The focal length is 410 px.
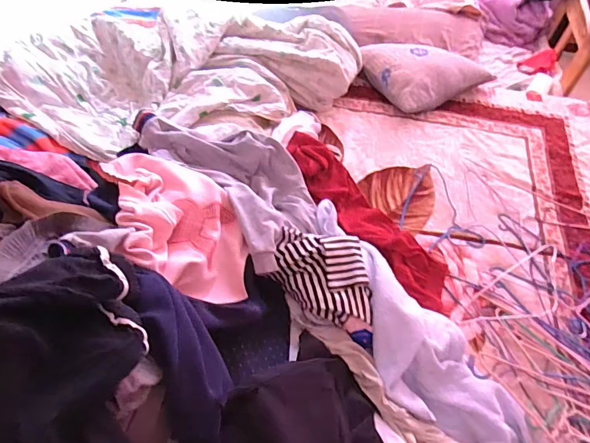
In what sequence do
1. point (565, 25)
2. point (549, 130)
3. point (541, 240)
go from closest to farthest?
point (541, 240) < point (549, 130) < point (565, 25)

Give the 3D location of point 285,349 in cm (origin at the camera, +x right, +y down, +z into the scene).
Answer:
(-1.9, 25.7, 82.3)

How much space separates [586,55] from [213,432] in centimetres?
181.9

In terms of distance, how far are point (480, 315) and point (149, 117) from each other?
1005mm

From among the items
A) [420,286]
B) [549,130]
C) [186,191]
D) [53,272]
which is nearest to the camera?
[53,272]

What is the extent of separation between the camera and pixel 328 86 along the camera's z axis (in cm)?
138.7

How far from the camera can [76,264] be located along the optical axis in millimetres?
537

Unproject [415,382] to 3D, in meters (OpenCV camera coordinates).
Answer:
(0.247, 0.332, 0.843)

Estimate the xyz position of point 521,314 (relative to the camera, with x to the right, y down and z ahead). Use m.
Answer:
(0.550, 0.226, 1.000)

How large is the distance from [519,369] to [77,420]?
883mm

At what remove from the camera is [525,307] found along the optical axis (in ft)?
3.384

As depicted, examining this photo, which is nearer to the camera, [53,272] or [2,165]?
[53,272]

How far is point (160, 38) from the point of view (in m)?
1.342

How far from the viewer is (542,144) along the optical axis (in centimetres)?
140.9

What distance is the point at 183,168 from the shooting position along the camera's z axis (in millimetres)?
948

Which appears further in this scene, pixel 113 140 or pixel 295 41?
pixel 295 41

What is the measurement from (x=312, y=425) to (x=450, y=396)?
12.66 inches

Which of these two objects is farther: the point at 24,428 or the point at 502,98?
the point at 502,98

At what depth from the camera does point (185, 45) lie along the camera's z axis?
1279 mm

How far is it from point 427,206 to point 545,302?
389mm

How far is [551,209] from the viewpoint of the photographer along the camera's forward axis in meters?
1.225

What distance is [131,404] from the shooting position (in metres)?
0.553

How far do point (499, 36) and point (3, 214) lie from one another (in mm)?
2099
